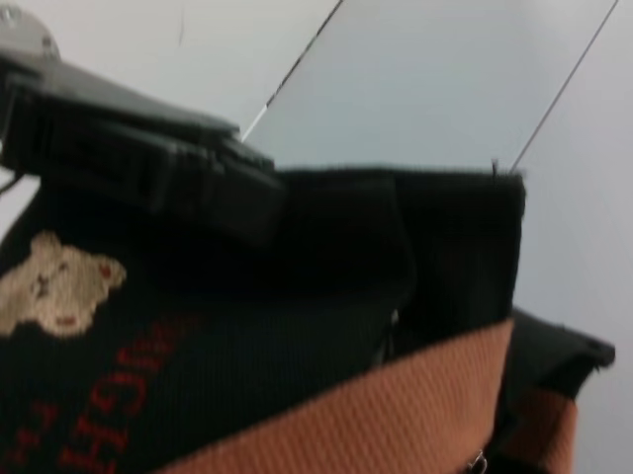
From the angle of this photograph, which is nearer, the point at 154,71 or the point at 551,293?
the point at 551,293

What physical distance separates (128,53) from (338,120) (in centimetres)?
26.9

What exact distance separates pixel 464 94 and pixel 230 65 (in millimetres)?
321

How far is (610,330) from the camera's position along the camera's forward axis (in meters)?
0.492

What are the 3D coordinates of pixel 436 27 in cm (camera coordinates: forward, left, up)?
(76.4, -14.4, 26.8)

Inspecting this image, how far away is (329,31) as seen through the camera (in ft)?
2.860

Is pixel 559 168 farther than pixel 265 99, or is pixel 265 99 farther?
pixel 265 99

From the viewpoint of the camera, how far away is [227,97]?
832 millimetres

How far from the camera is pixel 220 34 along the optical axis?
31.16 inches

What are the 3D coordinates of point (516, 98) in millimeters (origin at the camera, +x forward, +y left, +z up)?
(654, -210, 152)

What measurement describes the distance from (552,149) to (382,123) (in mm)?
217

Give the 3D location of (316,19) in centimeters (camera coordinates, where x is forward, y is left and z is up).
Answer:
(88.3, 0.9, 32.2)

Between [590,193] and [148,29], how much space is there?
1.740 feet

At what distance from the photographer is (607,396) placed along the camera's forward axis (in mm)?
465

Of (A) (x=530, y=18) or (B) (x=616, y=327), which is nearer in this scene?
(B) (x=616, y=327)

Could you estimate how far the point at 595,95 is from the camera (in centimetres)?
60.2

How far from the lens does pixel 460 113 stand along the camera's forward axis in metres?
0.685

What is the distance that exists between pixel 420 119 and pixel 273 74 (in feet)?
0.864

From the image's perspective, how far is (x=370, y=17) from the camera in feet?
2.748

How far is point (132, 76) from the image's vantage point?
2.407ft

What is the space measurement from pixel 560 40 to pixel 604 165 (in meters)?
0.174
